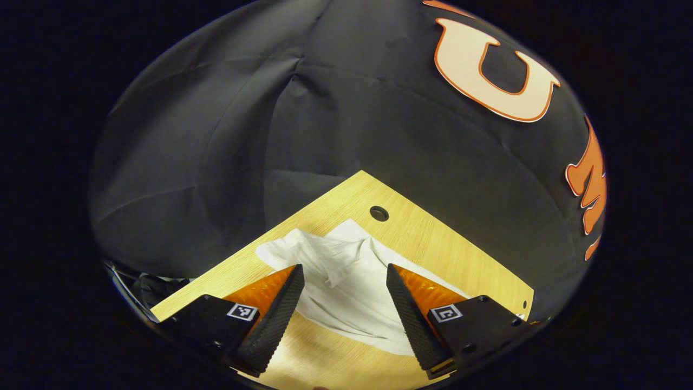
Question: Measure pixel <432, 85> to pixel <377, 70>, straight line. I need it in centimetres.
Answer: roughly 9.6 cm

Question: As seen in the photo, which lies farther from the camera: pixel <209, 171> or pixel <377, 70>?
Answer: pixel <209, 171>

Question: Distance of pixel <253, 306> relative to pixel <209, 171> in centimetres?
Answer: roughly 44.7 cm

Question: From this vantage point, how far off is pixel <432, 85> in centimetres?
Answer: roughly 17.8 cm

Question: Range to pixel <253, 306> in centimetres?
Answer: roughly 6.9 cm

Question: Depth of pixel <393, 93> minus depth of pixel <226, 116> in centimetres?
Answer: roughly -5.9 cm

